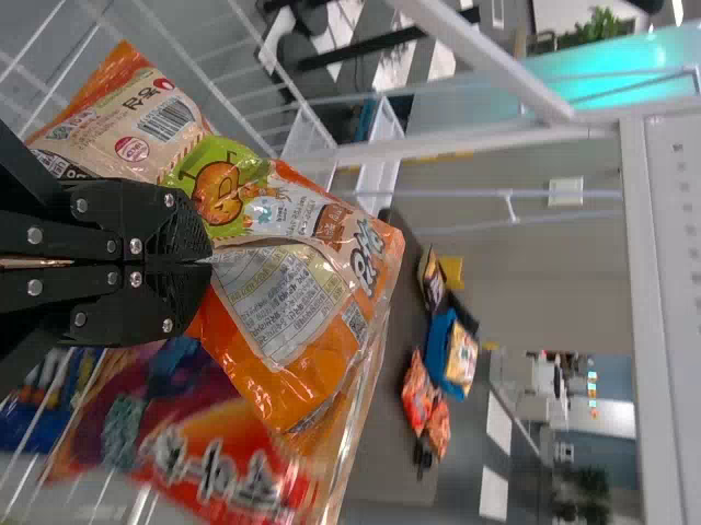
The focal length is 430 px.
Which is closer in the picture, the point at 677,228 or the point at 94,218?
the point at 94,218

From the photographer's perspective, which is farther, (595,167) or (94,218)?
(595,167)

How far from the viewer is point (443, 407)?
1425 mm

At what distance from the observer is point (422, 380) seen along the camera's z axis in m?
1.29

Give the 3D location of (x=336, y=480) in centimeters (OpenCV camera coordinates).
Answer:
(-1.1, 13.1, 25.5)

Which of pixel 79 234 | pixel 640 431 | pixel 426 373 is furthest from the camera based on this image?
pixel 426 373

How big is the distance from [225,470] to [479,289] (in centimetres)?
154.6

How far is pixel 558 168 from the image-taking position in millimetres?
1682

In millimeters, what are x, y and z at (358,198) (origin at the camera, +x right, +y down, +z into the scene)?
(12, -233, 1632)

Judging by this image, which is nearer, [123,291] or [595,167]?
[123,291]

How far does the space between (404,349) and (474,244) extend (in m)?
0.61

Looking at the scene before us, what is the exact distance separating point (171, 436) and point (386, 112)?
177.9 cm

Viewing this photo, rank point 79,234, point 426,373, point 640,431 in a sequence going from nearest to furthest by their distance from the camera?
point 79,234 → point 640,431 → point 426,373

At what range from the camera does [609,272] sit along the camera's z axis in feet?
4.64

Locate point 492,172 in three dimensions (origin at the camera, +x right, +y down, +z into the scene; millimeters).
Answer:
(585, -377, 1845)

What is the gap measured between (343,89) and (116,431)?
2499mm

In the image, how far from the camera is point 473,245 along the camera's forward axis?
1685mm

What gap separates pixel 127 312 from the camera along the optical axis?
134mm

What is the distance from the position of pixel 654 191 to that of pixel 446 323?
119.0 centimetres

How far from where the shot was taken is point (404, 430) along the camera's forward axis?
1264 millimetres

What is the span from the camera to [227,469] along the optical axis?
246 mm

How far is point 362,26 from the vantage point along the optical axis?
2.73 m

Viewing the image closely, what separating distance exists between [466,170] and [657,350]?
1780 millimetres
